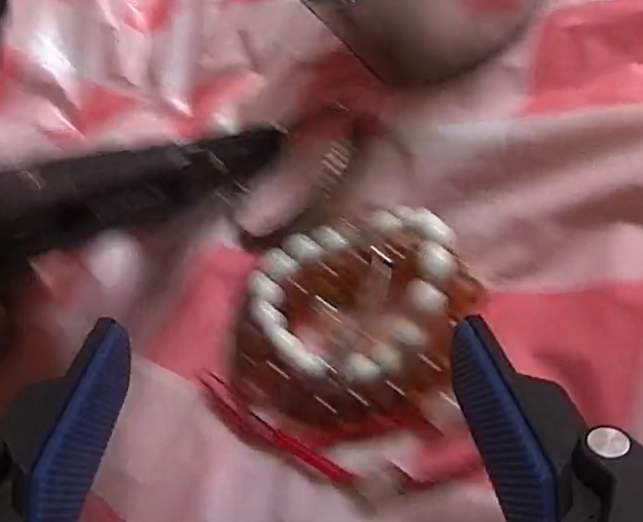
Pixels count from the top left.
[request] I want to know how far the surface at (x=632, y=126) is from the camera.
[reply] 14.1 cm
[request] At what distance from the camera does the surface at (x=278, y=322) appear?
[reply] 18.3 cm
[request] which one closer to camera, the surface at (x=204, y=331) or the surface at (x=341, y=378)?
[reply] the surface at (x=341, y=378)
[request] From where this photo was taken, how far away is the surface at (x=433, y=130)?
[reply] 19.3 cm
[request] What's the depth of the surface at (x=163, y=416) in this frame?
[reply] 19.2 cm
